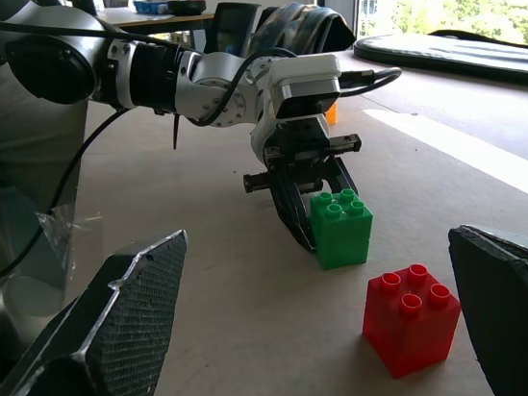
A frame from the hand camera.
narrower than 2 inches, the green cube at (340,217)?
Yes
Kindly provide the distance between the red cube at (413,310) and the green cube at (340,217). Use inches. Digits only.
3
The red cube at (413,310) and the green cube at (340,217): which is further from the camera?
green cube
